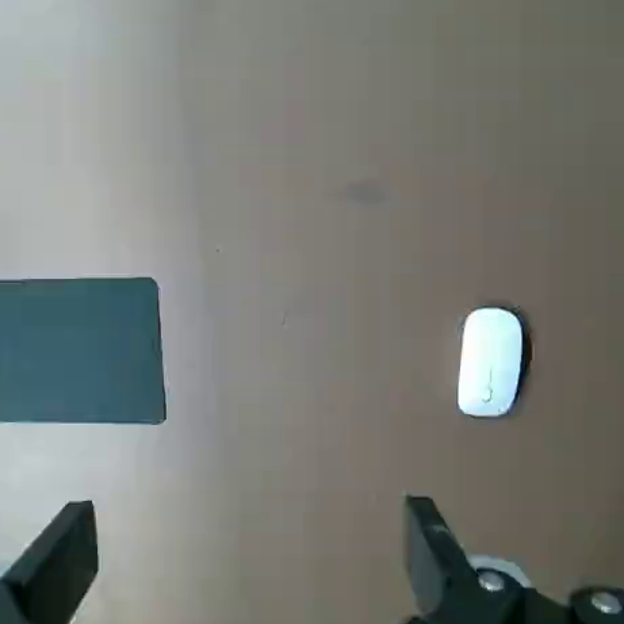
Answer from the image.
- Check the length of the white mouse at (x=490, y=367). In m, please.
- 0.111 m
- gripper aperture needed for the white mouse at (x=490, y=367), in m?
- 0.060 m
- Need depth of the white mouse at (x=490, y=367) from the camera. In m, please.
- 0.521 m
